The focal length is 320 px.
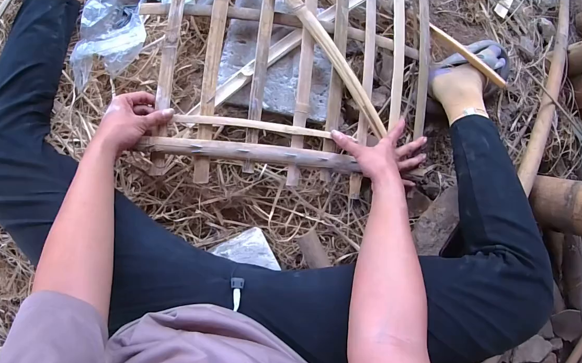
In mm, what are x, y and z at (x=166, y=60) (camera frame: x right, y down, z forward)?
(-186, -197, 454)

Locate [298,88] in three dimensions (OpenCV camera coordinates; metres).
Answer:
(0.015, -0.151, 0.508)

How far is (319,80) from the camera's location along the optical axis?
52.8cm

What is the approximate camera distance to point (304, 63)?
49.9 centimetres

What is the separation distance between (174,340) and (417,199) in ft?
1.753

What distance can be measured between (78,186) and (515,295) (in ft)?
1.815

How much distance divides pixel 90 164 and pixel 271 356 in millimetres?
317

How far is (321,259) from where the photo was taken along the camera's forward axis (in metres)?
0.555

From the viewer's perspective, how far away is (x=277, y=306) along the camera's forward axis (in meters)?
0.374

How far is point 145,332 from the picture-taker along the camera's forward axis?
28.9cm

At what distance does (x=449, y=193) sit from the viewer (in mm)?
587

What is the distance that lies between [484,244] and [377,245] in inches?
7.14

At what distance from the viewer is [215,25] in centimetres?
45.8

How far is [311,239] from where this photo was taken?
21.66 inches

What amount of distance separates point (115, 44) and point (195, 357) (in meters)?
0.543

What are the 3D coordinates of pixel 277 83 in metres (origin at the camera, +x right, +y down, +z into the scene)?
(-0.018, -0.162, 0.518)

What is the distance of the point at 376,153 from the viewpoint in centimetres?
49.5

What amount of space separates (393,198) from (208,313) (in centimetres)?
27.8

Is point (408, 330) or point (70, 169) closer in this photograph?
point (408, 330)
